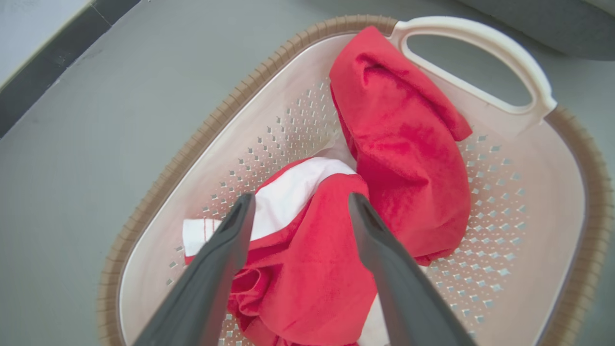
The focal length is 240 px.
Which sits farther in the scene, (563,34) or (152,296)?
(563,34)

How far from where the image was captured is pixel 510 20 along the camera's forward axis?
27.9 centimetres

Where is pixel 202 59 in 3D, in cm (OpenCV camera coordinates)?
(-17.9, -18.5, 39.7)

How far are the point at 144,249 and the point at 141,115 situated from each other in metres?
0.305

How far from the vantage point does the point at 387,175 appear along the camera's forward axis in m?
0.187

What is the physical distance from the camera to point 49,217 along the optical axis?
0.346 meters

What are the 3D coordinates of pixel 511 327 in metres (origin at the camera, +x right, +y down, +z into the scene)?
(0.132, 0.104, 0.144)

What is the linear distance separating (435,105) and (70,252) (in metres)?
0.499

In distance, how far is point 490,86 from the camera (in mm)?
340

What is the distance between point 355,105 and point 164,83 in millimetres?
372

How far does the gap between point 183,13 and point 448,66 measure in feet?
1.561

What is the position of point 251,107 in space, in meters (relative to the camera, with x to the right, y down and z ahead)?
(-0.042, -0.045, 0.177)

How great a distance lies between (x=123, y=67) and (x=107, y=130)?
121 mm

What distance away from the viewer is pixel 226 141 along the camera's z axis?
0.581 feet

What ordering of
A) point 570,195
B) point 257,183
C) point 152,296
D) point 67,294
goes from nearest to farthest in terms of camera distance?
point 570,195 < point 152,296 < point 257,183 < point 67,294

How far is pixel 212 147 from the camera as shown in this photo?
6.66 inches

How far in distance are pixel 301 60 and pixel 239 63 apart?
253 mm

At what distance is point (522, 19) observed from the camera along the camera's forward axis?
26.5 cm

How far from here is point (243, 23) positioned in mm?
411

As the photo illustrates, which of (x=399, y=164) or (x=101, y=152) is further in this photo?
(x=101, y=152)

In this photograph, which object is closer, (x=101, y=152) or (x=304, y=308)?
(x=304, y=308)

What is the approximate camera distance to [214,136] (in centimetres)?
16.5

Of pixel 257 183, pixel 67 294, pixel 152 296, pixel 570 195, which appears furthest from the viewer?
pixel 67 294
